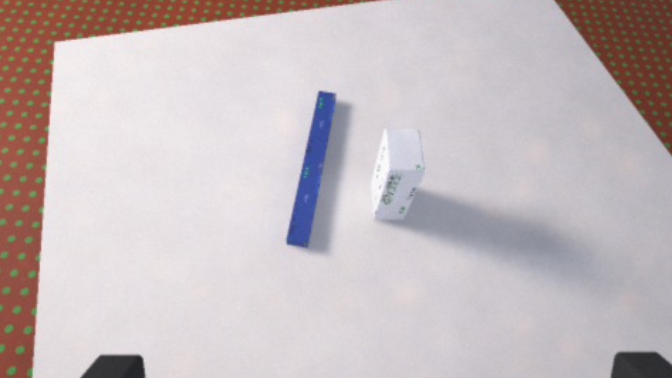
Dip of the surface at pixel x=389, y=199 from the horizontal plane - 90°
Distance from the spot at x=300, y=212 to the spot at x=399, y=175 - 82 mm
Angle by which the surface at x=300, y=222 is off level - 0°
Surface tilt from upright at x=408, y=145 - 90°
